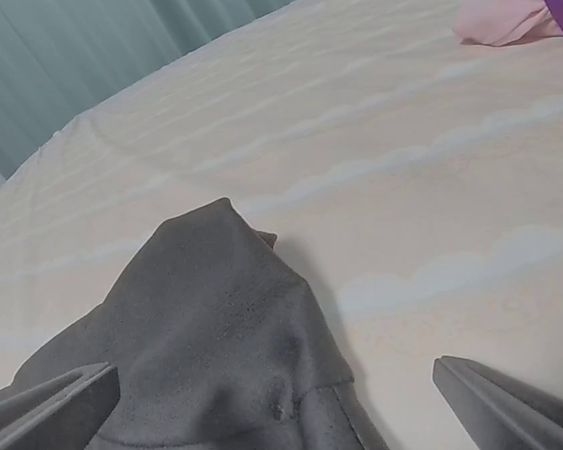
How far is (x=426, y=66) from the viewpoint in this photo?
22.8 cm

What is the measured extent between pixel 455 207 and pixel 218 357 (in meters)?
0.106

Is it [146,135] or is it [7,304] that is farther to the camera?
[146,135]

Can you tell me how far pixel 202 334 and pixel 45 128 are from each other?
2.048 meters

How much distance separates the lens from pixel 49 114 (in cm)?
154.8

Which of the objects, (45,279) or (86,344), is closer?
(86,344)

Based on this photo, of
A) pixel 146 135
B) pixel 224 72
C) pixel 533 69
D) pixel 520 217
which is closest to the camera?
pixel 520 217

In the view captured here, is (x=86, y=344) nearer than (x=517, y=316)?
No

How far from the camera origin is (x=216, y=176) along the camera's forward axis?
0.817ft

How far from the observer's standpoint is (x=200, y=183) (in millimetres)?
254

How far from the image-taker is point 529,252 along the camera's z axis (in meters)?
0.105

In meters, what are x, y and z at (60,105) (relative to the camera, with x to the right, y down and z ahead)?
(-1.129, -0.592, 1.505)

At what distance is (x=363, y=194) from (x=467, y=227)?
2.12 inches

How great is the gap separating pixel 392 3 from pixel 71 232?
0.476 metres

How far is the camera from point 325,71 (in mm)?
308

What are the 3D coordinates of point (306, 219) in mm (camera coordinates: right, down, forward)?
(12, -2, 171)

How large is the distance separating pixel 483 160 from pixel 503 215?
35 mm

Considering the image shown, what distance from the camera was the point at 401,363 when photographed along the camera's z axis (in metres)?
0.102

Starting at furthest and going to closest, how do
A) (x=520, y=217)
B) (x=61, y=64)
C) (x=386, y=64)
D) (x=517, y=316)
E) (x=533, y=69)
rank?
(x=61, y=64)
(x=386, y=64)
(x=533, y=69)
(x=520, y=217)
(x=517, y=316)

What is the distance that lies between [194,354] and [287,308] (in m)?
0.034

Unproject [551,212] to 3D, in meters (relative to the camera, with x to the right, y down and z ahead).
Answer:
(0.099, -0.003, 0.109)

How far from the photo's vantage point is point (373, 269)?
133 mm

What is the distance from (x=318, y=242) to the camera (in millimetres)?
156
